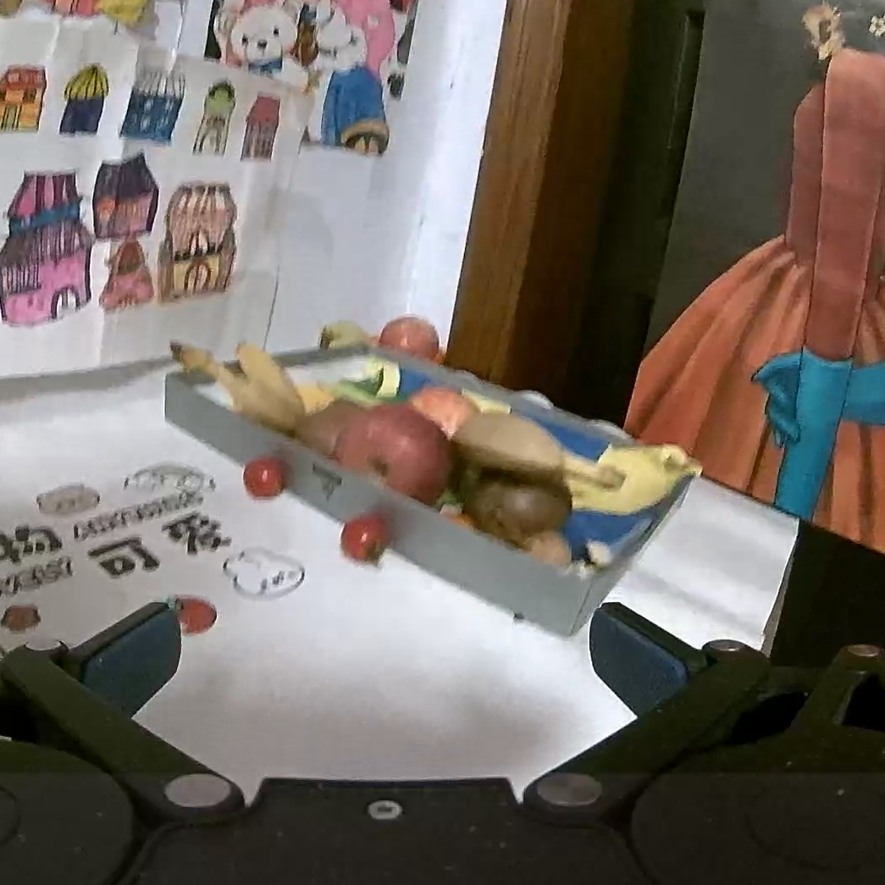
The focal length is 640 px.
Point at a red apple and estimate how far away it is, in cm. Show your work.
Pixel: (389, 443)
Endpoints: (349, 423), (451, 471)
Size in pixels = sqrt((451 - 349)^2 + (471 - 423)^2) = 113 px
Real size: about 6.5 cm
Distance from the camera = focal length * real size / size in pixels = 640 * 6.5 / 113 = 36.8 cm
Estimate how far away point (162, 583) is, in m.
0.293
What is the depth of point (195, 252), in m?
0.497
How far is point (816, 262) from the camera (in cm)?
63.3
